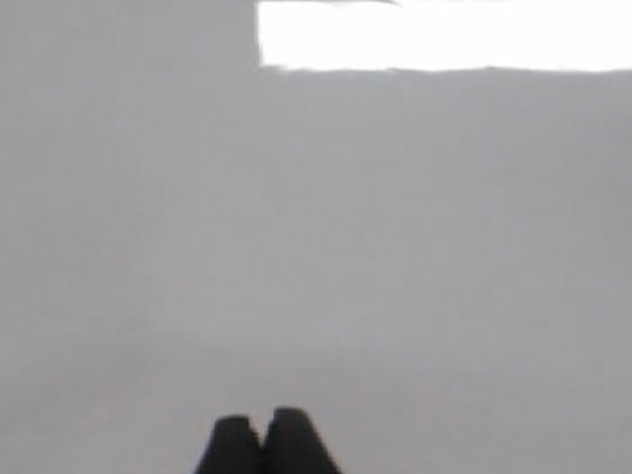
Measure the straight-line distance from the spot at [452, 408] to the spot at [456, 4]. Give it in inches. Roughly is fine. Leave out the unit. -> 5
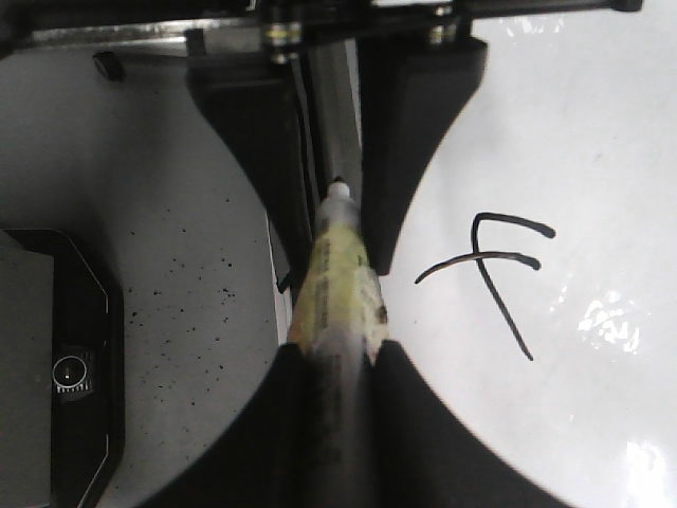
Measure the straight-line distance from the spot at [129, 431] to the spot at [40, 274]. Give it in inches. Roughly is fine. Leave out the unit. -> 14
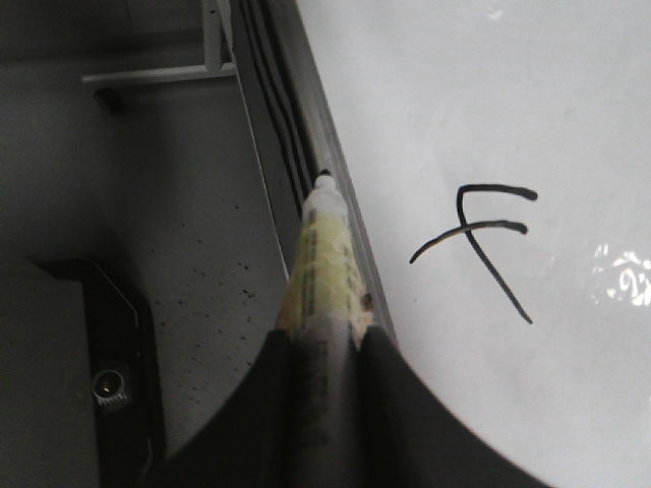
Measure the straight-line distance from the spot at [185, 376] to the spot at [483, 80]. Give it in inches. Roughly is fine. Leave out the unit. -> 36
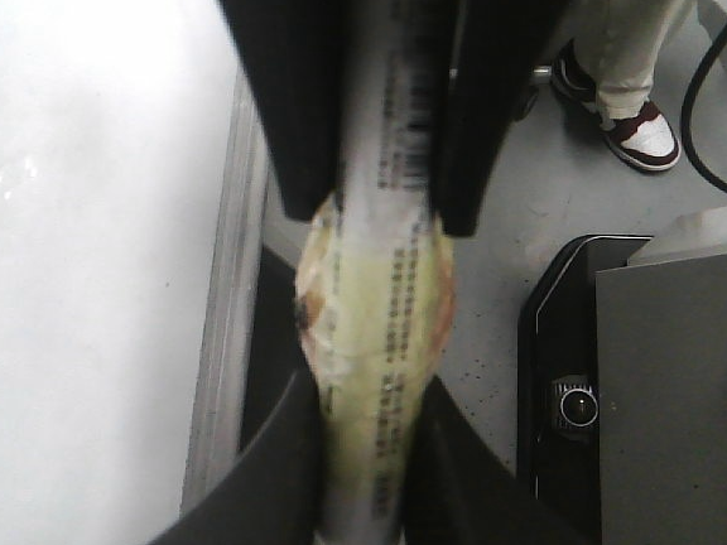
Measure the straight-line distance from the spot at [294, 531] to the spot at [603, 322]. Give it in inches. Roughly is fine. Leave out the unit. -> 33
